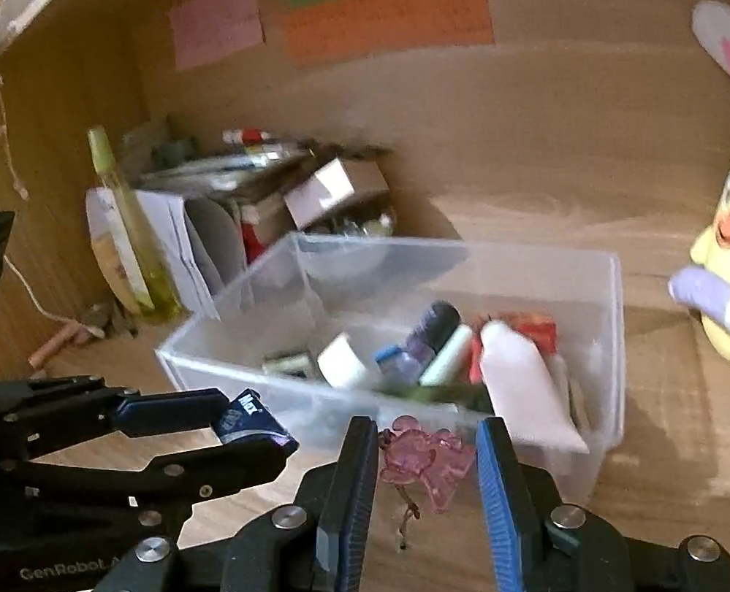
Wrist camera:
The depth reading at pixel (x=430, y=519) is 8 inches.
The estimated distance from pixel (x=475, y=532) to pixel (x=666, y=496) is 4 inches.
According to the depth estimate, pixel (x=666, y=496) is 7 inches from the camera.
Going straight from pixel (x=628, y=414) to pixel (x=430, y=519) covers 6 inches.
